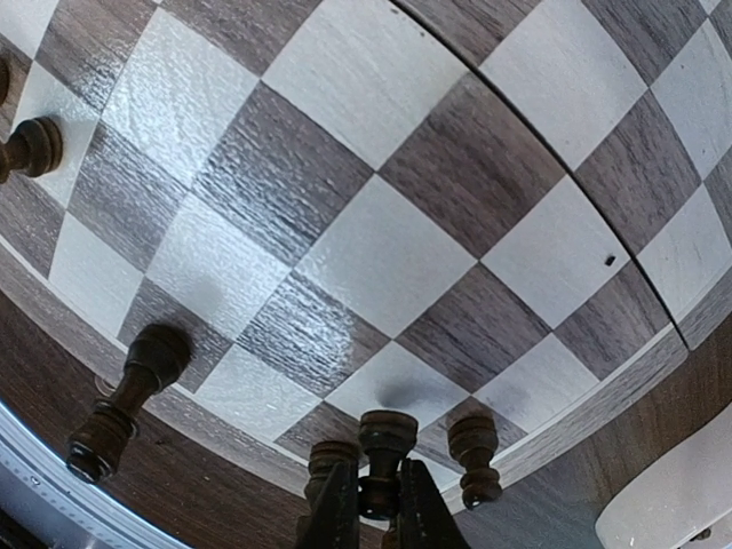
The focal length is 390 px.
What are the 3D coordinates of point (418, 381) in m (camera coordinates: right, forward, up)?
(0.013, 0.103, -0.030)

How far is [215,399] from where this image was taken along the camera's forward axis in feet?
0.366

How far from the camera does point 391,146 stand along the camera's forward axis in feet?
0.247

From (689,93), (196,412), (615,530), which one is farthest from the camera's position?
(615,530)

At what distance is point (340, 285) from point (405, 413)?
0.040 m

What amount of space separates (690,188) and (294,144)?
0.097m

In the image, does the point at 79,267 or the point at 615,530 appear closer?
the point at 79,267

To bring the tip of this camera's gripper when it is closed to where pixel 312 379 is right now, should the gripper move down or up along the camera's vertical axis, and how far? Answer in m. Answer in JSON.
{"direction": "up", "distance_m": 0.024}

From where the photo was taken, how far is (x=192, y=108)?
0.237ft

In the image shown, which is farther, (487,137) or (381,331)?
(381,331)

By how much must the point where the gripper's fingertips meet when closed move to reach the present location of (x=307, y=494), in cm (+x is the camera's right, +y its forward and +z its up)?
(-2.1, 1.3, -1.4)

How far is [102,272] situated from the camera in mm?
92

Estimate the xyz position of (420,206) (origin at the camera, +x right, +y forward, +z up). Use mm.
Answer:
(10, 81, 14)

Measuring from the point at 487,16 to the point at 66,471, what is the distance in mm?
344

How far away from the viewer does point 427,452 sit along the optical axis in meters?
0.118

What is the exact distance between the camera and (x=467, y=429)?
0.351 ft

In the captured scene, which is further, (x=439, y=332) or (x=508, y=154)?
(x=439, y=332)

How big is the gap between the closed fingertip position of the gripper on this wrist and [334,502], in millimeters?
26

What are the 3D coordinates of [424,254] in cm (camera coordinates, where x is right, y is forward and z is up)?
(1.2, 8.6, 0.4)

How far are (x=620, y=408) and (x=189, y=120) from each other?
0.153 meters

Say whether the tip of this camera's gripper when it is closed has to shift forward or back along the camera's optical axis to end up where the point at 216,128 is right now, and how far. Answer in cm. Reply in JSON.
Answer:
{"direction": "back", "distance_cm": 1.8}

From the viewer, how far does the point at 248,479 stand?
0.173m

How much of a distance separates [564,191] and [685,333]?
71 mm

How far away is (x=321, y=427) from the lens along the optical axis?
0.114 metres

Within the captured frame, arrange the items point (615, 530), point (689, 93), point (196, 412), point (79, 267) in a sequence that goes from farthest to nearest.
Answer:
point (615, 530), point (196, 412), point (79, 267), point (689, 93)

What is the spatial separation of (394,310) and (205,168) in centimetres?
5.5

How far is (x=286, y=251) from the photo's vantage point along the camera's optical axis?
0.087 m
